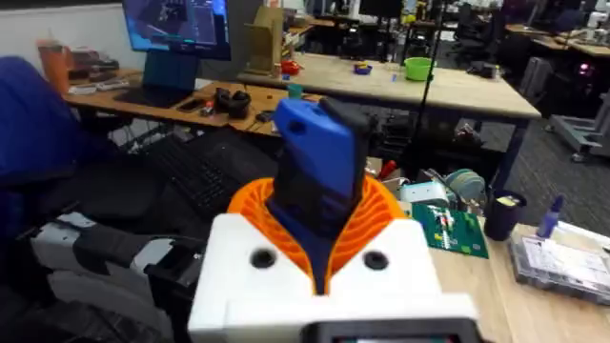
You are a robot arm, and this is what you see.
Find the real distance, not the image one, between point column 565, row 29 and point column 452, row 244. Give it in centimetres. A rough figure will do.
around 558 centimetres
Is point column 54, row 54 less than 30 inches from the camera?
nope
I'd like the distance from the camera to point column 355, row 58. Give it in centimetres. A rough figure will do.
around 302 centimetres
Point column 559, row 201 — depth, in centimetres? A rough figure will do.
around 82 centimetres
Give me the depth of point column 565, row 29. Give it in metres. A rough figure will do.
around 4.83 metres
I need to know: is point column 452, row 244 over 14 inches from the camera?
yep
